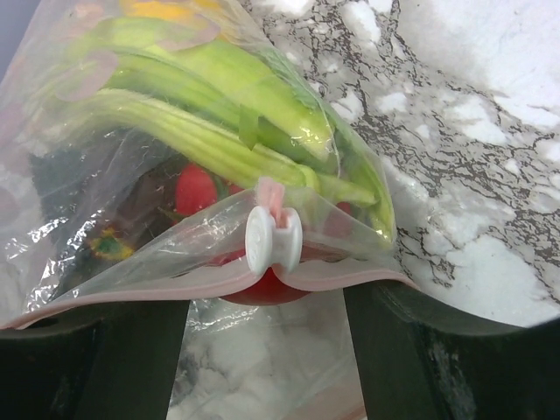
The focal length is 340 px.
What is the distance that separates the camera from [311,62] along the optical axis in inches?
8.10

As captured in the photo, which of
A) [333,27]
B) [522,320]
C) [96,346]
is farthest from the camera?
[333,27]

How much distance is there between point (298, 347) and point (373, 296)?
10.0 centimetres

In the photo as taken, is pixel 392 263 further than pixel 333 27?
No

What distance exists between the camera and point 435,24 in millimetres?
174

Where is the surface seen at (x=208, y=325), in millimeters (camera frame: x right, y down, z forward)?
(-45, 69, 209)

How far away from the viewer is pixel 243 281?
9.7 cm

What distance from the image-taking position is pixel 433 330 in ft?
0.20

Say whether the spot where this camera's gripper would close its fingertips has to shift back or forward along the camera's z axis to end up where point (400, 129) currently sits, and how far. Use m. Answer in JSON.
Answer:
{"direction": "forward", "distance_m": 0.026}

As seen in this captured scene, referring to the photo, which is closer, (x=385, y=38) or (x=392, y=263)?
(x=392, y=263)

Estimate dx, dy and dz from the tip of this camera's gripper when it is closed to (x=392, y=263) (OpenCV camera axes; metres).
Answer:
(0.058, 0.005, 0.014)

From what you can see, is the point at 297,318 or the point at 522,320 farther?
the point at 297,318

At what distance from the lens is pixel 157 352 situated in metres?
0.10

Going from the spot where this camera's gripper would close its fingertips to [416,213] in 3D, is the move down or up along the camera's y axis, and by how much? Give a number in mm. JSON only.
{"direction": "up", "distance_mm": 19}

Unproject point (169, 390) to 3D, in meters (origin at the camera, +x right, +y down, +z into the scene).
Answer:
(-0.037, 0.059, 0.112)

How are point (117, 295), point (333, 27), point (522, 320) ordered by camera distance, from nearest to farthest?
point (117, 295) < point (522, 320) < point (333, 27)

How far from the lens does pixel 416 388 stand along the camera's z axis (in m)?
0.07

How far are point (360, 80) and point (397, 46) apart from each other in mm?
25

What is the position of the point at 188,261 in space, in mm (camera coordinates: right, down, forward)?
(-30, 16, 110)

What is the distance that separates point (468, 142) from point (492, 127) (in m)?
0.01

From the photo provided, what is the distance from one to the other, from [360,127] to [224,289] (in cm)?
12.6

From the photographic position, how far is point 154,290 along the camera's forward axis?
9.8 cm

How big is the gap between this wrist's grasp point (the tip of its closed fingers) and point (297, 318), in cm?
5.5

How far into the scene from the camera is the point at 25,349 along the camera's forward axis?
5.0cm

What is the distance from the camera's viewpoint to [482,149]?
0.15 m

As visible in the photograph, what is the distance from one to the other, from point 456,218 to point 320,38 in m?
0.13
